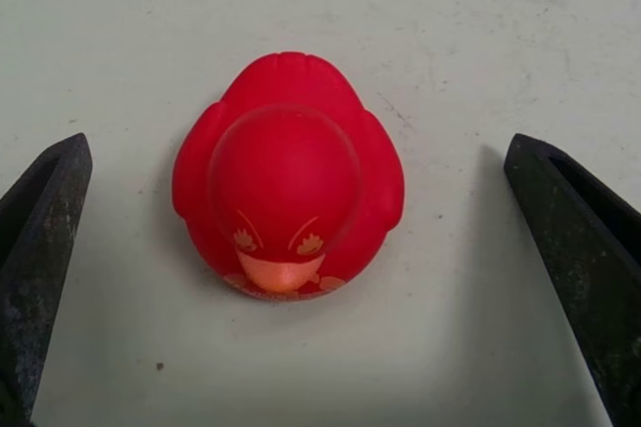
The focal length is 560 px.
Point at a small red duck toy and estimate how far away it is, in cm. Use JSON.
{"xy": [289, 190], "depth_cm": 8.5}
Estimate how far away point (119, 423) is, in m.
0.110
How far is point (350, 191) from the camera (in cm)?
9.1
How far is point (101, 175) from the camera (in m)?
0.135
